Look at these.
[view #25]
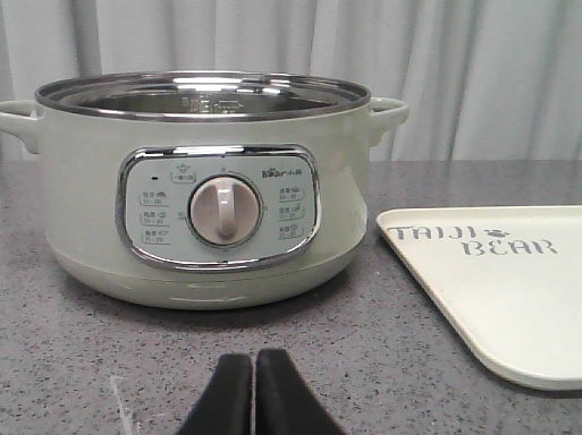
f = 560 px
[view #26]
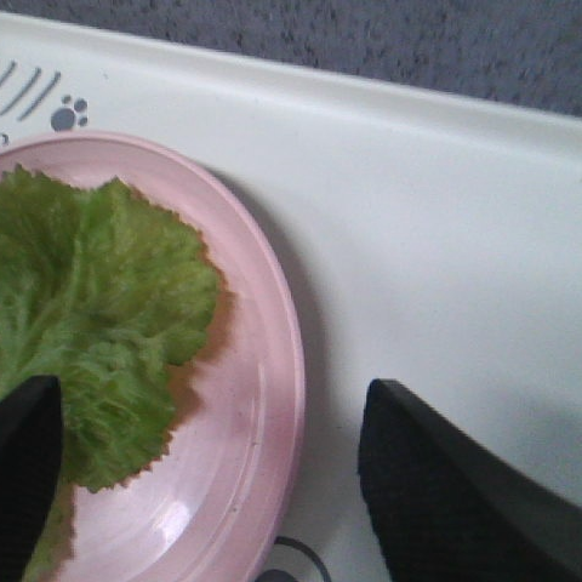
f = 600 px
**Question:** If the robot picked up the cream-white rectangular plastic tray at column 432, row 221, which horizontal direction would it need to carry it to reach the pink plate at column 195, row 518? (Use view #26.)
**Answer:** Left

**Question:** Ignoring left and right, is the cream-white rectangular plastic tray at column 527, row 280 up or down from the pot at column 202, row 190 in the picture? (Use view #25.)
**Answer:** Down

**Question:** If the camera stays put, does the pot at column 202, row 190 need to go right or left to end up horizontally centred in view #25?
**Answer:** Right

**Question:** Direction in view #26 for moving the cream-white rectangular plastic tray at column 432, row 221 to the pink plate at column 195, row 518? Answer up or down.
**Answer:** Down

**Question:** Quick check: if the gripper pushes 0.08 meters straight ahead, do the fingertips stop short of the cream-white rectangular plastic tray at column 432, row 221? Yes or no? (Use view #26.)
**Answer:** Yes

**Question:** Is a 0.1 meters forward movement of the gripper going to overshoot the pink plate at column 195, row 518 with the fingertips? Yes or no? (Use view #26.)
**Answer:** Yes

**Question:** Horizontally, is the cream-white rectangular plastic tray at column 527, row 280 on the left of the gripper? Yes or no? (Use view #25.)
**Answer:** No

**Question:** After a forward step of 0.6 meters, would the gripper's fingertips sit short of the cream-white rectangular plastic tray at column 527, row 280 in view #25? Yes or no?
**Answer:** No

